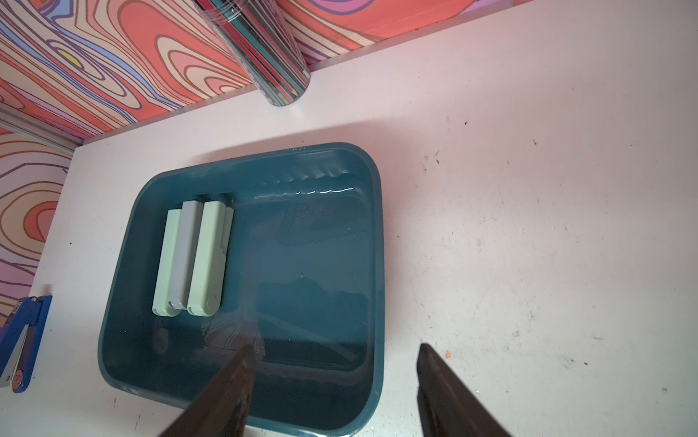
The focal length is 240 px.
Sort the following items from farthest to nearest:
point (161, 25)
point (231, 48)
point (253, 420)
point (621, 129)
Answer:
point (161, 25), point (231, 48), point (621, 129), point (253, 420)

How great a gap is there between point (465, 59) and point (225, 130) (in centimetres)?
38.6

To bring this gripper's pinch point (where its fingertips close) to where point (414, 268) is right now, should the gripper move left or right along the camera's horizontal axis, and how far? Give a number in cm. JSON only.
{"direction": "right", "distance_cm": 8.3}

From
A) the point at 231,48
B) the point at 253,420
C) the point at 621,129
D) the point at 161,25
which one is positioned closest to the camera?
the point at 253,420

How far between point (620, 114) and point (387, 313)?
30.2 centimetres

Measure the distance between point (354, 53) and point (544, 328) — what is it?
412 mm

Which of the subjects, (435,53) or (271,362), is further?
(435,53)

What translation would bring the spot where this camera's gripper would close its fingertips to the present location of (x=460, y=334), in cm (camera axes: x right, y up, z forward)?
(11.9, -5.5, 14.4)

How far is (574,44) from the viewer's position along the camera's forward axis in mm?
279

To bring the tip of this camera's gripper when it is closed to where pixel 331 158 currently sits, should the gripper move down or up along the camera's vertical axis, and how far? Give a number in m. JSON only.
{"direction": "up", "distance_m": 0.113}

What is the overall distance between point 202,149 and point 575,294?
21.12 inches

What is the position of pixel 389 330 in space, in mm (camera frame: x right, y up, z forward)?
(55, -111, 260)

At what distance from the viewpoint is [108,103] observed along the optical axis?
518 millimetres

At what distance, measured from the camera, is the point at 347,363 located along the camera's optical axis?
10.43 inches

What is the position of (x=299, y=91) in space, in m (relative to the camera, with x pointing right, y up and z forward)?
(-0.062, 0.187, 0.388)

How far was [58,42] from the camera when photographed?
16.00 inches

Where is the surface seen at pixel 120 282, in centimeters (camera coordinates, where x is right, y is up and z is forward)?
(-29.7, -8.1, 33.2)

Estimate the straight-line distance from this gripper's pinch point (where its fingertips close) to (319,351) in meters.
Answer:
0.205

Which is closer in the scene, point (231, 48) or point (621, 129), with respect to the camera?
point (621, 129)

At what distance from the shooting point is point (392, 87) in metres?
0.342

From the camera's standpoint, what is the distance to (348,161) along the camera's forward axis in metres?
0.267

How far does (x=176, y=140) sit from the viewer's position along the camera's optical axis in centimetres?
47.0

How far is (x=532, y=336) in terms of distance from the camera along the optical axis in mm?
221

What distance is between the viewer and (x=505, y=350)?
8.86 inches

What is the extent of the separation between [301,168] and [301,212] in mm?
62

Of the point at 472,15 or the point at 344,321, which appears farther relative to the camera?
the point at 472,15

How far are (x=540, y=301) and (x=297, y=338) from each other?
0.826ft
